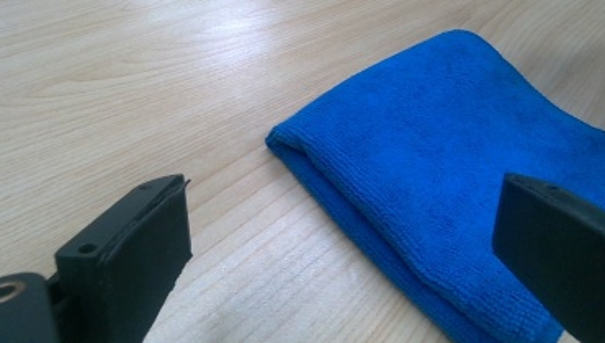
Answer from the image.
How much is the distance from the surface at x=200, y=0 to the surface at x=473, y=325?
about 0.264 m
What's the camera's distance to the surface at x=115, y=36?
about 0.227 m
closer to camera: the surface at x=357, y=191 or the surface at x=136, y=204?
the surface at x=136, y=204
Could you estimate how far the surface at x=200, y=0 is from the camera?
about 0.260 m
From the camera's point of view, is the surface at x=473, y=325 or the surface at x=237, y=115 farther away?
the surface at x=237, y=115
